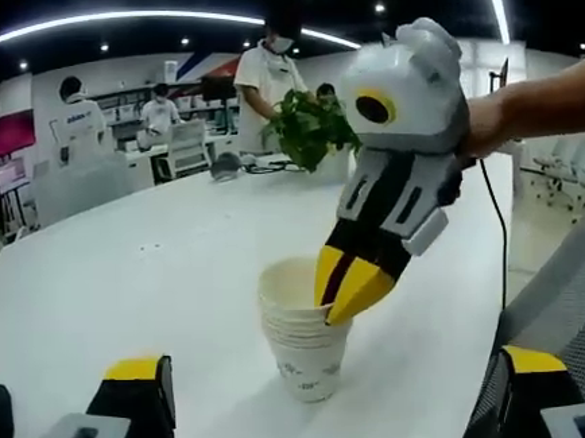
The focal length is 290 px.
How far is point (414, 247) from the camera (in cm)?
16.5
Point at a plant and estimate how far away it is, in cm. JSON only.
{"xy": [312, 128], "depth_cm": 77.0}
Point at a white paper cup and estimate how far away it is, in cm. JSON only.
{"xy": [308, 348], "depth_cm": 18.7}
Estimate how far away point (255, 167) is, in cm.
116.7
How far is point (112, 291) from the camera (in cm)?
36.6
